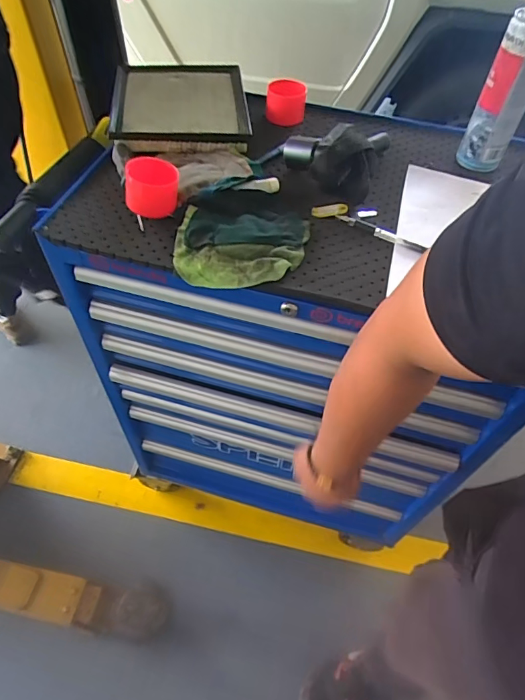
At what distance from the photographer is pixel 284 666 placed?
3.689 ft

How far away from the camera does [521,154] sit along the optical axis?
750 millimetres

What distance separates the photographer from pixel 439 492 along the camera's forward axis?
2.705ft

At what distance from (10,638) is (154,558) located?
544 millimetres

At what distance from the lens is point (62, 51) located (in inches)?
51.01

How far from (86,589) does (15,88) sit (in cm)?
120.5

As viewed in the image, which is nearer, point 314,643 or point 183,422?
point 183,422

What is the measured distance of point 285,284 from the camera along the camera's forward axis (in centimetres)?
52.3

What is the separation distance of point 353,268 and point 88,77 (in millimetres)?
1211

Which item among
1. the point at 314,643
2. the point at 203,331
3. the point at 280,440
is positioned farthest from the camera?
the point at 314,643

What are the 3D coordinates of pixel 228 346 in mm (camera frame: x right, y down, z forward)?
(-50, -4, 659)

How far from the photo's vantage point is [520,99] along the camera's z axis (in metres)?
0.613

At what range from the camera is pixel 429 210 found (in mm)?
636

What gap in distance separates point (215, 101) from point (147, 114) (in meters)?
0.114

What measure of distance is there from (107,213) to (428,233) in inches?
16.87

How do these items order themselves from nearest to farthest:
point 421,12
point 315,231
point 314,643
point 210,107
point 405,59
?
point 315,231, point 210,107, point 314,643, point 421,12, point 405,59

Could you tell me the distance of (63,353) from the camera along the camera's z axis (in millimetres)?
1623

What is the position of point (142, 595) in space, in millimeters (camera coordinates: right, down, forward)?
(-274, 564, 1033)

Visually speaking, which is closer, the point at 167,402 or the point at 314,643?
the point at 167,402

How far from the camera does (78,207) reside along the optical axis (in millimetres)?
600

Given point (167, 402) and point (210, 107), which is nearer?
point (210, 107)

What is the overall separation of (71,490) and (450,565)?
1.118m

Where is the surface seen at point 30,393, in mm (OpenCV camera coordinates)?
(-800, 149, 1553)
